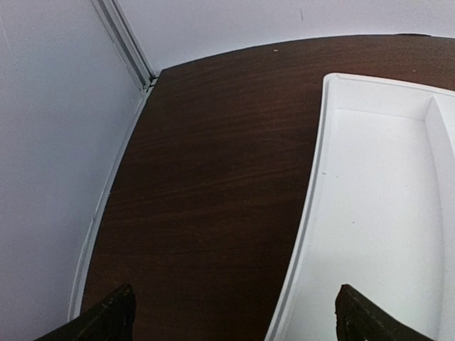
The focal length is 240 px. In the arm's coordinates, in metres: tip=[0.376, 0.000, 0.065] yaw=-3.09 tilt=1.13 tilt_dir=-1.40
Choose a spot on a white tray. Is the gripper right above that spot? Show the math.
White tray: pixel (377, 230)
Going straight down, the gripper lands at: (256, 314)
Gap right in the image ≈ 0.086 m
Gap up in the image ≈ 0.045 m
Image right, in the arm's axes = (cos(yaw), sin(yaw)) = (cos(-3.09), sin(-3.09)) = (-0.999, -0.052)
Image up, in the arm's axes = (-sin(yaw), cos(yaw)) = (0.052, -0.999)
Move = gap right × image right + gap up × image up = 0.086 × (-0.999, -0.052) + 0.045 × (0.052, -0.999) = (-0.084, -0.049) m
Target = tip + move = (0.376, 0.000) + (-0.084, -0.049) = (0.292, -0.049) m
Length of the move = √((-0.084)² + (-0.049)²) = 0.097 m
Lined up (within 0.02 m)? 0.097 ≥ 0.02, so no
